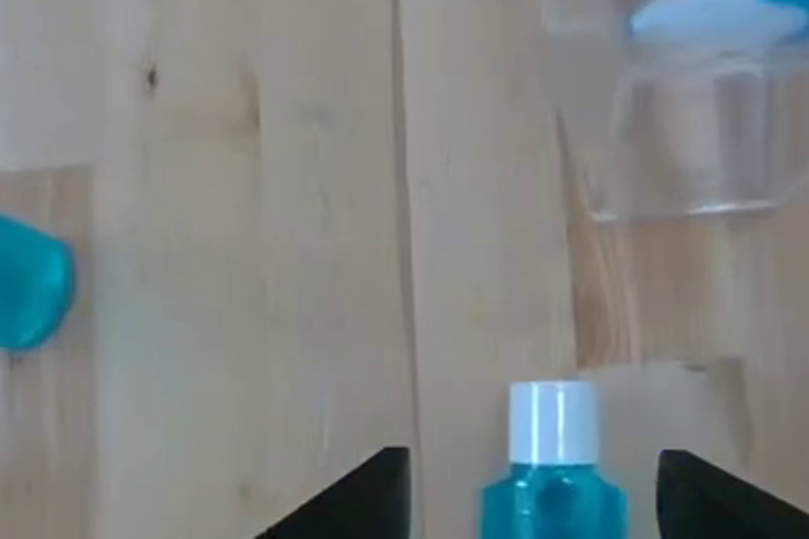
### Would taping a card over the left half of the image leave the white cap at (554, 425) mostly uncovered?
yes

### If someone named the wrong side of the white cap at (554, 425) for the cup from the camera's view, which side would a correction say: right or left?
right

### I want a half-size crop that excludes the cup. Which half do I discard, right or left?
right

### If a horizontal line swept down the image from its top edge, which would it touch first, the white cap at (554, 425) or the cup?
the cup

